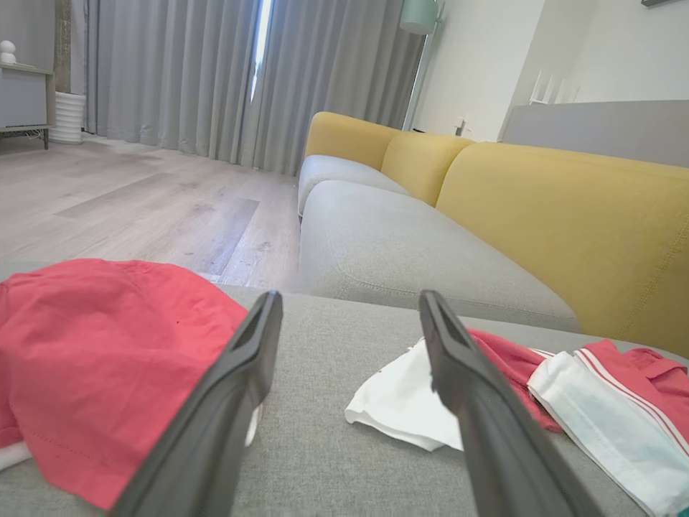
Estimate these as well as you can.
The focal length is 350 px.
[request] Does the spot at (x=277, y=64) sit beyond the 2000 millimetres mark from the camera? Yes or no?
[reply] yes
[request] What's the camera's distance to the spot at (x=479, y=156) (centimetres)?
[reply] approx. 141.7 centimetres
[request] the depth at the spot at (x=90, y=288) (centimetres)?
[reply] approx. 23.0 centimetres
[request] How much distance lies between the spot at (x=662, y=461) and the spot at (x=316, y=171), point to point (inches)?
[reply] approx. 71.0 inches
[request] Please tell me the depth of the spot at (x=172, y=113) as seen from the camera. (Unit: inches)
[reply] approx. 129.1 inches
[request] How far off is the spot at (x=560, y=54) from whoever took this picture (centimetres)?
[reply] approx. 170.1 centimetres
